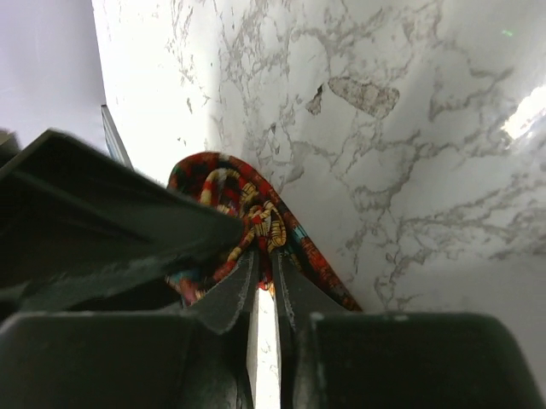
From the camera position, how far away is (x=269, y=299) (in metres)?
0.183

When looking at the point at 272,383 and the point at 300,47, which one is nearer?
the point at 300,47

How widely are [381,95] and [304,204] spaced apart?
0.180 ft

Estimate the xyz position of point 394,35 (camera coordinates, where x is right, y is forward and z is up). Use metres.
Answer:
(0.031, 0.083, 0.042)

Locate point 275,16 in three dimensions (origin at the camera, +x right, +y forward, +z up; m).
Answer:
(0.002, 0.120, 0.069)

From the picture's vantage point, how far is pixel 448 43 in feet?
0.237

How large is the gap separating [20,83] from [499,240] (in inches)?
25.72

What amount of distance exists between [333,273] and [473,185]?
62 mm

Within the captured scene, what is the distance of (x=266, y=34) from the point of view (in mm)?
127

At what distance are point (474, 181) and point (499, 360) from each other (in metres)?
0.053

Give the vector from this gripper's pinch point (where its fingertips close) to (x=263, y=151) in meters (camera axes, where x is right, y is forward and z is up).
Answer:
(-0.002, 0.002, 0.045)

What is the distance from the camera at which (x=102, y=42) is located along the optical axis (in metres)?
0.439

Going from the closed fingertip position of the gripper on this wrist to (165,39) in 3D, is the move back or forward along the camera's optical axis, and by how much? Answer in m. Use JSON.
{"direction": "forward", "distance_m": 0.077}

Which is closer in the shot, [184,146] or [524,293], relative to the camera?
[524,293]

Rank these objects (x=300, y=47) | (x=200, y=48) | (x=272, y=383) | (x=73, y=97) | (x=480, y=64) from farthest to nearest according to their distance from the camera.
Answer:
(x=73, y=97) > (x=272, y=383) > (x=200, y=48) > (x=300, y=47) > (x=480, y=64)

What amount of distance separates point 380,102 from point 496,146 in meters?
0.032

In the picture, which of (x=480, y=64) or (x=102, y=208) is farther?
(x=102, y=208)

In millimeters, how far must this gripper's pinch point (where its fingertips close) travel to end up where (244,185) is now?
33

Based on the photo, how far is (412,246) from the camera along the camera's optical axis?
9.3 cm

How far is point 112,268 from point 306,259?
2.75 inches

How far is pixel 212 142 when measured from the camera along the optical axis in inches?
7.81

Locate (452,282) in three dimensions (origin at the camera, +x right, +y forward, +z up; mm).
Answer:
(47, 85, -20)

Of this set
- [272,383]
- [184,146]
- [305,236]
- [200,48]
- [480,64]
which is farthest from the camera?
[184,146]

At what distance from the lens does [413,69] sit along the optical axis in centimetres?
8.0

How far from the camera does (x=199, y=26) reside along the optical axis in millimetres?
177

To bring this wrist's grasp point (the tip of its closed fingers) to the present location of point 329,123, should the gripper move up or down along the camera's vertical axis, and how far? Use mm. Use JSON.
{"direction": "up", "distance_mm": 48}

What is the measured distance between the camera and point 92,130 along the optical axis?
630 millimetres
